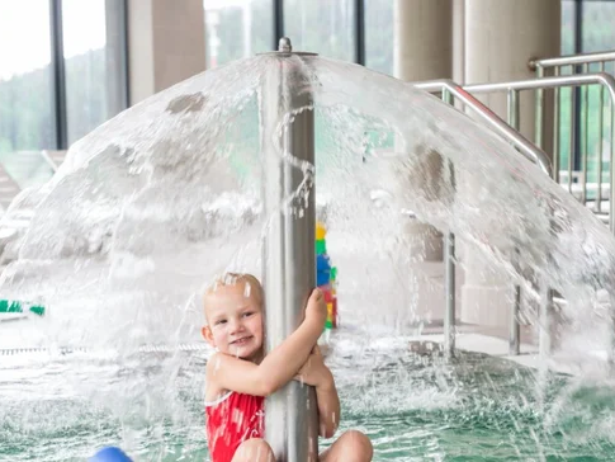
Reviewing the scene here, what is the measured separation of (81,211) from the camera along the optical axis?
5.87 meters

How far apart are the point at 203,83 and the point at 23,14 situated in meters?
14.1

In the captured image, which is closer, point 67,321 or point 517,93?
point 517,93

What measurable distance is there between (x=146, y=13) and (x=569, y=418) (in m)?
11.6

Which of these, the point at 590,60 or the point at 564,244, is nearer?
the point at 564,244

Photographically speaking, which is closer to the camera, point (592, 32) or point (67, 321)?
point (67, 321)

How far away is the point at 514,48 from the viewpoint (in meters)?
6.28

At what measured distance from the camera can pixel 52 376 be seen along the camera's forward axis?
4.99 metres

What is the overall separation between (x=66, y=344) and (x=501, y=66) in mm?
3035

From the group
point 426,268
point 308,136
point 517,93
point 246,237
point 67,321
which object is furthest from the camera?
point 426,268

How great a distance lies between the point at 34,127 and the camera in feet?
52.1

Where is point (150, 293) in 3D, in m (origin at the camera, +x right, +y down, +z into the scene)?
(-0.83, 0.33, 5.55)

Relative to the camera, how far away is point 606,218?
5.92 m

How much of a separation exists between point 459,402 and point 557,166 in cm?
197

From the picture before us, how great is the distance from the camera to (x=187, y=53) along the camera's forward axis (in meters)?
14.8

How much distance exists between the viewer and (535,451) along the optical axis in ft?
12.0

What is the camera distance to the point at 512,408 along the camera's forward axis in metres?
4.23

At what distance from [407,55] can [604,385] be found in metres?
7.30

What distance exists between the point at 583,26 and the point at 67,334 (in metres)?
17.3

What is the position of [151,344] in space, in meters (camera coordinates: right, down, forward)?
(-0.88, 0.64, 5.96)

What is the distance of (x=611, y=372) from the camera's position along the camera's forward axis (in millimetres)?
4704

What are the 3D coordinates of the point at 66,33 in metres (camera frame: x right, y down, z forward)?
(-3.61, -2.96, 15.81)

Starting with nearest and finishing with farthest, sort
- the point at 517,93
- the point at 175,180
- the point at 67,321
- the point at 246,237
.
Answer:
the point at 246,237 < the point at 175,180 < the point at 517,93 < the point at 67,321
